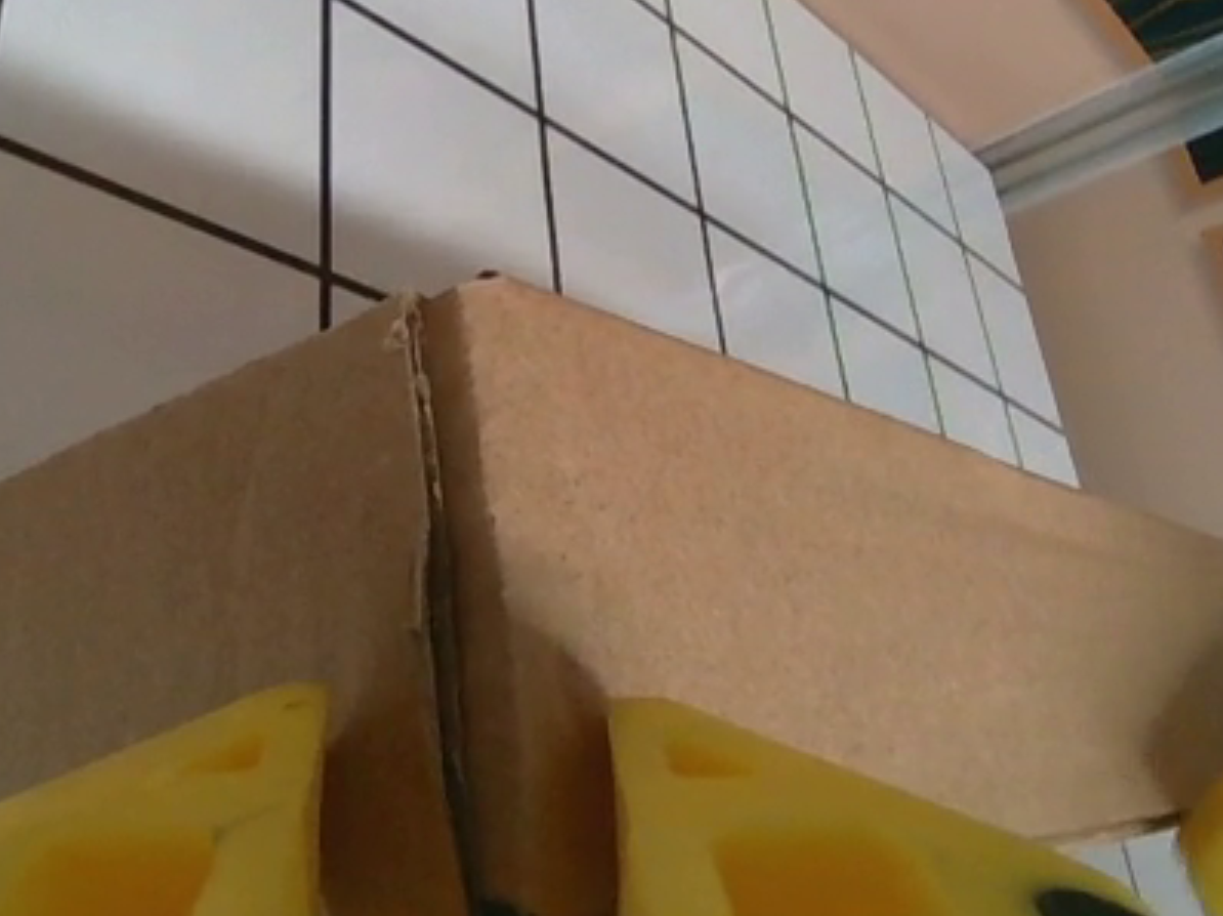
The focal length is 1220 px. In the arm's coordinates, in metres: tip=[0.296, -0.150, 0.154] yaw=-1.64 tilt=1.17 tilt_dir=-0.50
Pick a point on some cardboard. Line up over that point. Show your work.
Cardboard: at (493, 508)
Spot straight below the gripper: (454, 760)
Offset right in the image ≈ -0.006 m (as if seen from straight overhead; perspective puts the point's pixel right of the landing spot)
Offset up in the image ≈ 0.017 m
Image right, in the arm's axes = (cos(yaw), sin(yaw)) = (cos(-1.64), sin(-1.64)) = (-0.069, -0.998)
Image up, in the arm's axes = (-sin(yaw), cos(yaw)) = (0.998, -0.069)
Move = offset right * image right + offset up * image up = -0.006 * (-0.069, -0.998) + 0.017 * (0.998, -0.069) = (0.017, 0.005) m
Goal = tip + move = (0.296, -0.150) + (0.017, 0.005) = (0.313, -0.145) m
Distance to move = sqrt(0.017^2 + 0.005^2) = 0.018 m
Already lined up (within 0.02 m)? 0.018 < 0.02, so yes
